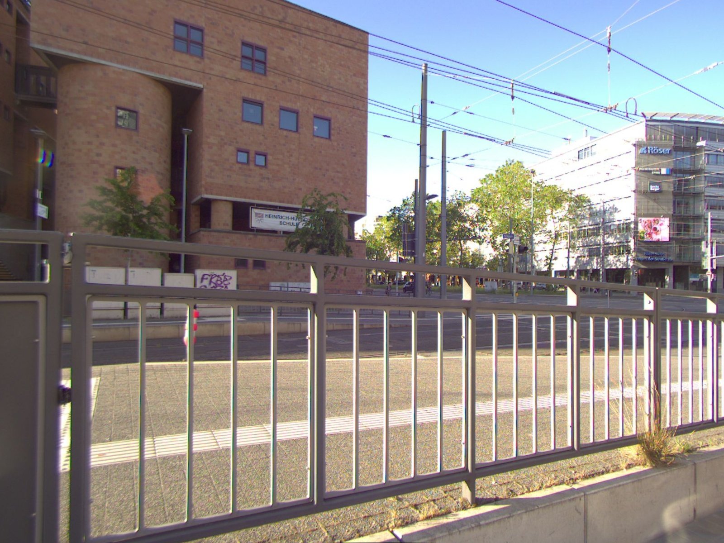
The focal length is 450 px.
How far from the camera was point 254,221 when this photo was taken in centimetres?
3038

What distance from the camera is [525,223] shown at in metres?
62.8

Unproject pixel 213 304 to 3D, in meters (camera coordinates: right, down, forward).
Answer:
(-4.45, 0.96, 13.61)

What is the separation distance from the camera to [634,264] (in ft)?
211

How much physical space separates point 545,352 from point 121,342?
8.24 m

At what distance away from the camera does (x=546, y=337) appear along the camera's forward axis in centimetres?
1081

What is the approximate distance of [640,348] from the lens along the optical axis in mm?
8899

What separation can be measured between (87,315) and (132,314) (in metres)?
1.05

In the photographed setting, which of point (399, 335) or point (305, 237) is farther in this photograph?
point (305, 237)

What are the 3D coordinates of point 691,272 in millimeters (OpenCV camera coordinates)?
(50413, 159, 65877)

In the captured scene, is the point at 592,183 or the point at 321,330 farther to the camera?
the point at 592,183

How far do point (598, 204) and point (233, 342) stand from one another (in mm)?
74927

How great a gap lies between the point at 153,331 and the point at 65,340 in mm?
1616

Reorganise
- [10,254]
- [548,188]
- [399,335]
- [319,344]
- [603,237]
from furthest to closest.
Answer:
[603,237], [548,188], [10,254], [399,335], [319,344]

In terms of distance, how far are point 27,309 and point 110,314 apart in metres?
1.84

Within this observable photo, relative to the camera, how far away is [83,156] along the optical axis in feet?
84.2

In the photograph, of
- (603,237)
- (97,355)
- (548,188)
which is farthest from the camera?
(603,237)

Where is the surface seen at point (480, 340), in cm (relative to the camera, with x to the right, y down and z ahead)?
(273, 152, 1010)

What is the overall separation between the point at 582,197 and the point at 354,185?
135ft

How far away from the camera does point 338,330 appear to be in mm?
11860

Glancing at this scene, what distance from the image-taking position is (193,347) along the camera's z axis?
342 inches

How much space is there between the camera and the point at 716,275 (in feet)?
216

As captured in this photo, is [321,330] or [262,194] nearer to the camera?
[321,330]
